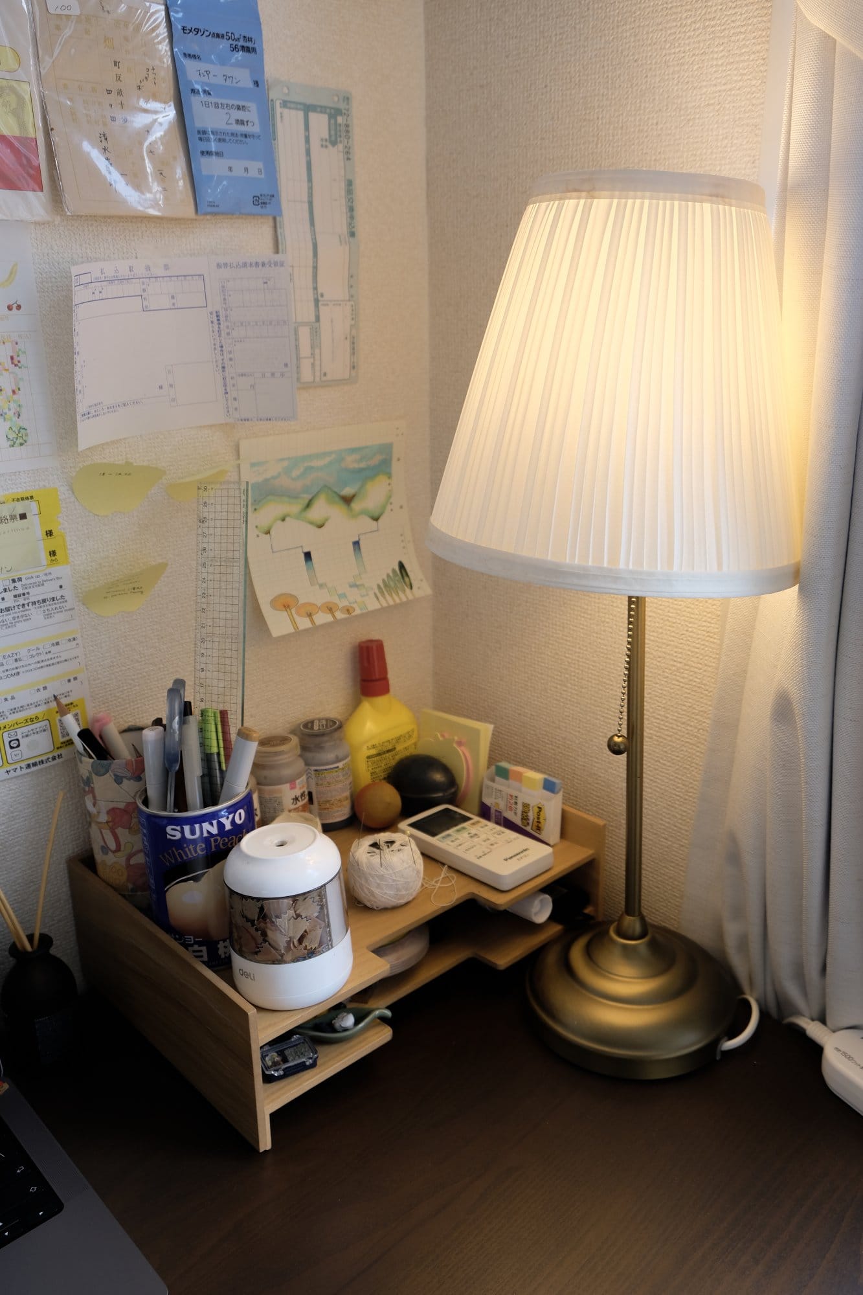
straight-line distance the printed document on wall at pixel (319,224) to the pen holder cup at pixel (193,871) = 0.486 m
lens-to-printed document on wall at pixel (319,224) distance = 1.106 m
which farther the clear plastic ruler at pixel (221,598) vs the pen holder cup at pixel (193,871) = the clear plastic ruler
